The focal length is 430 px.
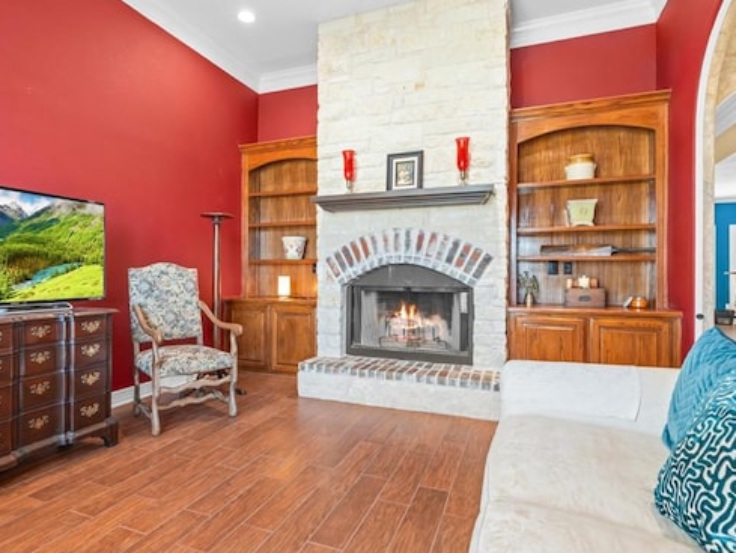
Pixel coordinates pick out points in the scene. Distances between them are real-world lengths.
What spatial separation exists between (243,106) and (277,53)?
2.19 ft

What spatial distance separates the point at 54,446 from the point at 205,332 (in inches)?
77.2

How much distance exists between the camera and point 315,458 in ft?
7.69

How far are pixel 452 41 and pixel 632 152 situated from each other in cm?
177

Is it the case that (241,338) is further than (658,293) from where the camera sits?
Yes

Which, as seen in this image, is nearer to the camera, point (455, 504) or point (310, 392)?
point (455, 504)

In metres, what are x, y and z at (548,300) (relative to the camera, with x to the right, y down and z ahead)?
(1.59, 0.21, 3.92)

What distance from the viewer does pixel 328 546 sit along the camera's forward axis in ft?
5.23

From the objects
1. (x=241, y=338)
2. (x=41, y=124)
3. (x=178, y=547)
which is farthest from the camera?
(x=241, y=338)

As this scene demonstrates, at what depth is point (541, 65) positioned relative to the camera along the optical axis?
156 inches

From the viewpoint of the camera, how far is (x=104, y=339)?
2442mm

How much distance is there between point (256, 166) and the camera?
14.9 ft

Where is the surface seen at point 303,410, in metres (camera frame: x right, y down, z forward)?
(-0.48, 0.98, 3.15)

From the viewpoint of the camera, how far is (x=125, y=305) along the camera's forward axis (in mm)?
3238

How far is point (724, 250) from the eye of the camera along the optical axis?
8.93 m

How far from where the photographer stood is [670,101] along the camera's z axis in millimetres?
3336

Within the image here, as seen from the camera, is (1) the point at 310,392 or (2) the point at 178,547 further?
(1) the point at 310,392

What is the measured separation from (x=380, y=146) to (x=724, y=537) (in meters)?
3.27

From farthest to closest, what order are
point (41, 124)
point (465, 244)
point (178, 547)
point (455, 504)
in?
point (465, 244) > point (41, 124) > point (455, 504) > point (178, 547)

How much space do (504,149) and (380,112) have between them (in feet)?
3.55

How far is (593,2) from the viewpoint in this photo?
3.63 m

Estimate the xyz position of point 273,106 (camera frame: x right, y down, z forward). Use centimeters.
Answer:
(-108, -193, 483)

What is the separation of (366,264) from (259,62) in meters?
2.56
